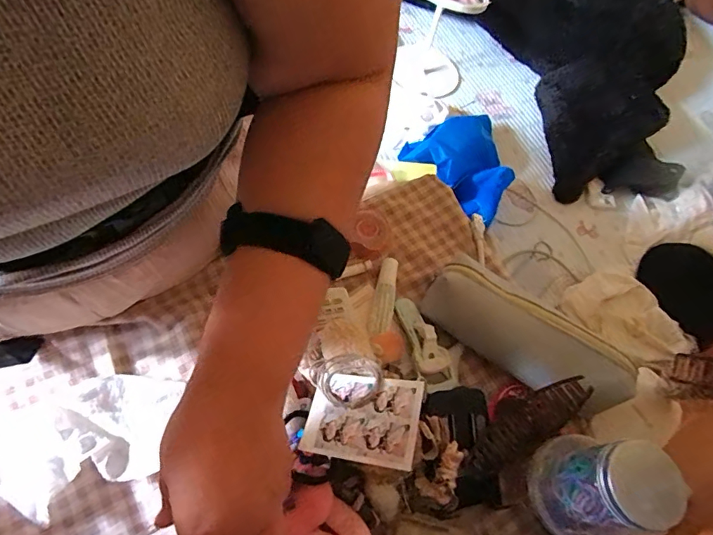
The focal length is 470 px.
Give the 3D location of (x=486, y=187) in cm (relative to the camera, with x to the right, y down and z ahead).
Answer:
(24.2, -14.9, 87.3)

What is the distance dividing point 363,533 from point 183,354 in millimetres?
218

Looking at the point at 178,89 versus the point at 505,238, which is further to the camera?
the point at 505,238

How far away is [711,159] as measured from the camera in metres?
1.09

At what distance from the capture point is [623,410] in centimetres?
46.0

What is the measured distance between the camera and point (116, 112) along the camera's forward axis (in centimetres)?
19.3

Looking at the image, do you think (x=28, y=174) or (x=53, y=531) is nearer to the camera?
(x=28, y=174)

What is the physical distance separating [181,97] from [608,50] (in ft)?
4.02

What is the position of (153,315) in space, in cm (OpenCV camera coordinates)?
(-18.5, 4.3, 42.7)

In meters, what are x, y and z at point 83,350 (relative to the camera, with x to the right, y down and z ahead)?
(-0.250, 0.076, 0.428)

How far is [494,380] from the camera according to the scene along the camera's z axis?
467mm

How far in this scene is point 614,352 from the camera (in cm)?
42.1

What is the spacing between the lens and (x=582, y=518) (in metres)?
0.35

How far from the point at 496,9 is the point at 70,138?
129.7cm

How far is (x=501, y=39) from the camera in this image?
47.63 inches

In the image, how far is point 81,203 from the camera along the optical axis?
0.718ft

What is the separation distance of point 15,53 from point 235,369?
16.7 centimetres

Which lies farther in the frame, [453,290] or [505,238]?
[505,238]

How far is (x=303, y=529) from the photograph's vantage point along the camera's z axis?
1.113 ft

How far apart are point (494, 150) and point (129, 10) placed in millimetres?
878

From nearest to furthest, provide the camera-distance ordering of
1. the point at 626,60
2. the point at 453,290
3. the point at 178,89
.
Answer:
the point at 178,89 → the point at 453,290 → the point at 626,60

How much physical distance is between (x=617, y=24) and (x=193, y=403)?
1.31 metres

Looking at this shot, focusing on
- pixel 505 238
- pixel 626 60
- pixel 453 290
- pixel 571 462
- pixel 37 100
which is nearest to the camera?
pixel 37 100
